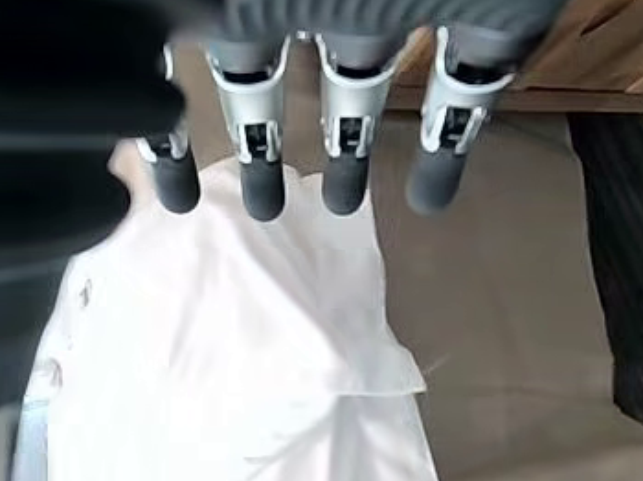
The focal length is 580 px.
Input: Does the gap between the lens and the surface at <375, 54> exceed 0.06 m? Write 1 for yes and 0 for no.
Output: 1
